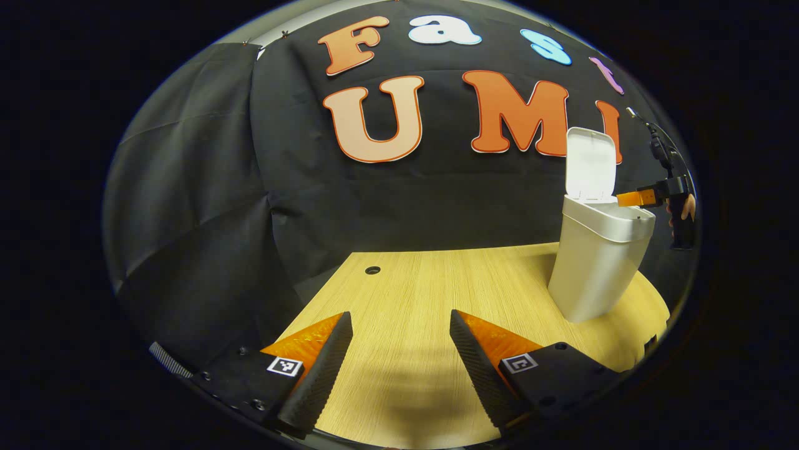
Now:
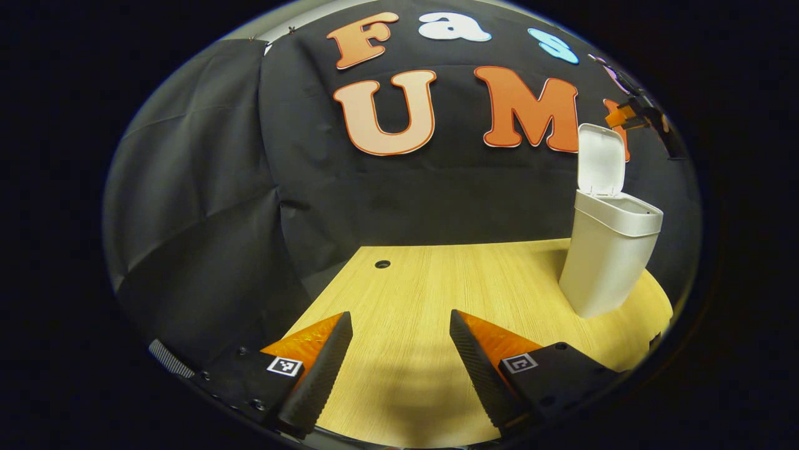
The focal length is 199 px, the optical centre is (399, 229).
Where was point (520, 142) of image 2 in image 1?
[508, 148]
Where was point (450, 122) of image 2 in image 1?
[438, 128]
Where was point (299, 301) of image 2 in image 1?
[292, 306]
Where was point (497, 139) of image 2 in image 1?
[485, 144]
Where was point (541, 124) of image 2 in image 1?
[530, 128]
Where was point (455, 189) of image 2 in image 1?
[443, 195]
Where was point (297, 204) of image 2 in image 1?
[288, 211]
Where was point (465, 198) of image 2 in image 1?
[453, 204]
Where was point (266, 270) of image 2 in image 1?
[259, 276]
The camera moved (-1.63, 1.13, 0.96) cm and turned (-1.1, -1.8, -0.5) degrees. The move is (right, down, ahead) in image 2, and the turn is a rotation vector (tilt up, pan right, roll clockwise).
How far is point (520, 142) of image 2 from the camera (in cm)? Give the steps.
Match in image 1: (508, 148)
Lens distortion: too large to triangulate
Depth by eye ~ 48.0 cm
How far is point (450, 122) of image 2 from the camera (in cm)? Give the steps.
Match in image 1: (438, 128)
Lens distortion: too large to triangulate
Depth by eye ~ 50.1 cm
